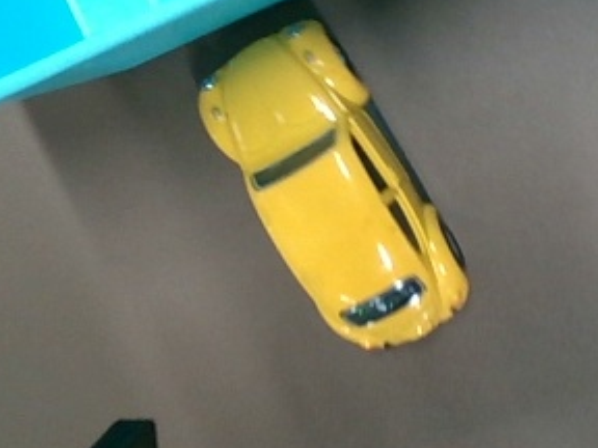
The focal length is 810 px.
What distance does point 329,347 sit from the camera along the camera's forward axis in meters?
0.281

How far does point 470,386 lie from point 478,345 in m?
0.015

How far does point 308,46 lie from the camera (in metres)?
0.241

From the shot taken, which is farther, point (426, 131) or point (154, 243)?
point (154, 243)

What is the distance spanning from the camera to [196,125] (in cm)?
27.4

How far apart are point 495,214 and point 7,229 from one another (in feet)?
0.547

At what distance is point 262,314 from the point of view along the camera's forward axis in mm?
284

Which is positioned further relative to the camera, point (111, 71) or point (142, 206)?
point (142, 206)

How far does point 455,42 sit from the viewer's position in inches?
9.71

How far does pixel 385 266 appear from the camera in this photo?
0.237 m

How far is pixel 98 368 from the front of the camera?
302mm

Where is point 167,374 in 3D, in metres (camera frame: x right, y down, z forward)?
(-0.044, 0.052, 0.297)

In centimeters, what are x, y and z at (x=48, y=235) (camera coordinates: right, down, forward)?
(-8.3, 0.3, 29.5)

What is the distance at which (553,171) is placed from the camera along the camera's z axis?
0.249 meters

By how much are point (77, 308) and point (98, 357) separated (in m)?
0.019

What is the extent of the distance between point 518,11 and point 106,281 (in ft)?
0.545

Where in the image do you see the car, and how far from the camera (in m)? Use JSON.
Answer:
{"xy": [331, 185], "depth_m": 0.235}

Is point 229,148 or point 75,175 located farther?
point 75,175
